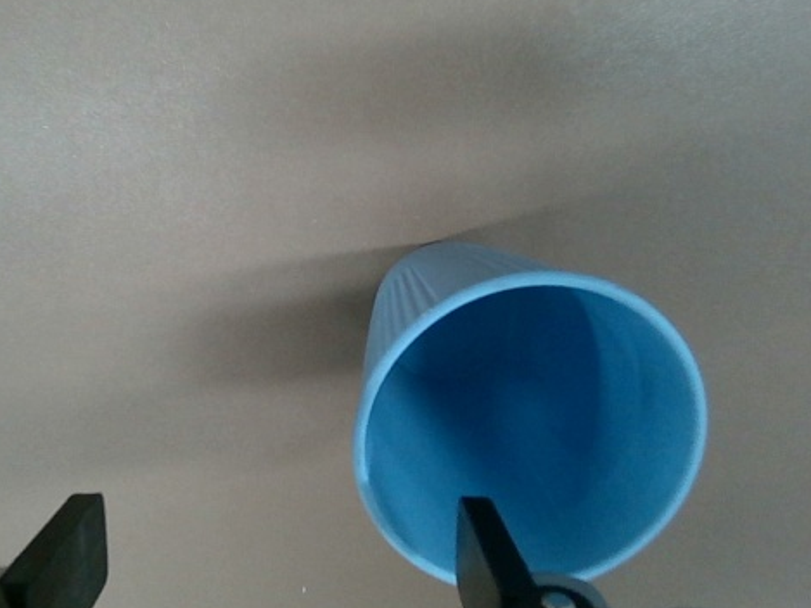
how should the end effector move to reach the cup, relative to itself
Report lengths in cm. A rough figure will do. Answer: right by 8 cm; up by 2 cm; forward by 7 cm
